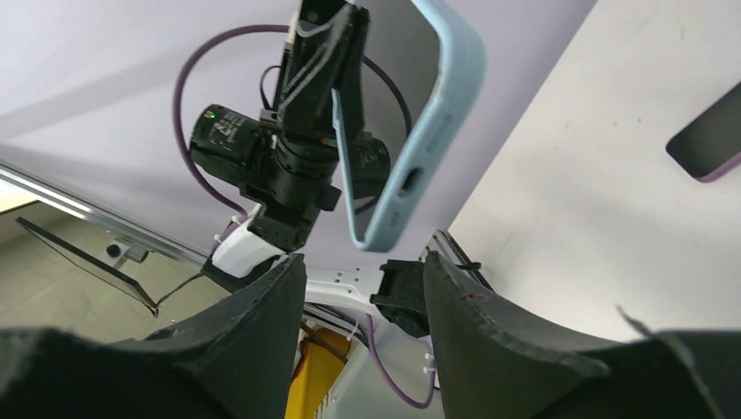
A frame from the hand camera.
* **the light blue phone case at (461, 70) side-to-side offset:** right: 0.9 inches
